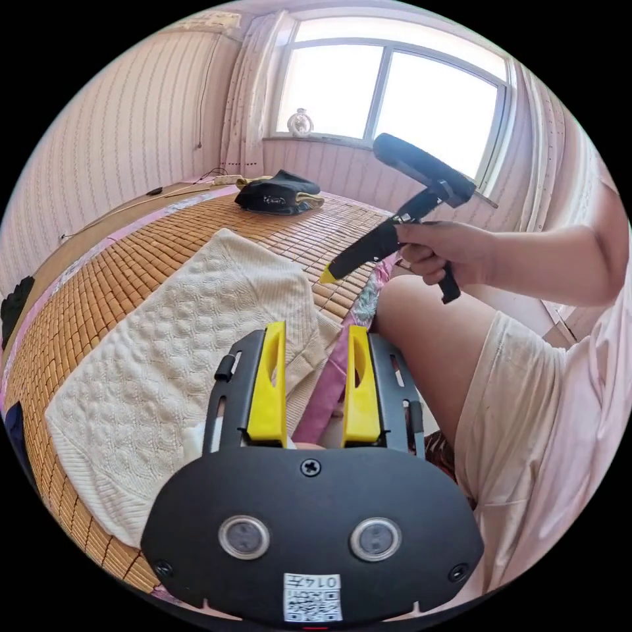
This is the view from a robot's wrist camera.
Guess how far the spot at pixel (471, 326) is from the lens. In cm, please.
The camera is 22.1 centimetres from the spot at pixel (471, 326).
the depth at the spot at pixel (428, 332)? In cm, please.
The spot at pixel (428, 332) sits about 27.8 centimetres away.
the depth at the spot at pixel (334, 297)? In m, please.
Depth: 0.355 metres.
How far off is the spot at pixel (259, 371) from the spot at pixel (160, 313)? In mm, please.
roughly 242 millimetres
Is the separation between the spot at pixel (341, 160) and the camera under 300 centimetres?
yes
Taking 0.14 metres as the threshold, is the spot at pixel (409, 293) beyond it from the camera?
yes
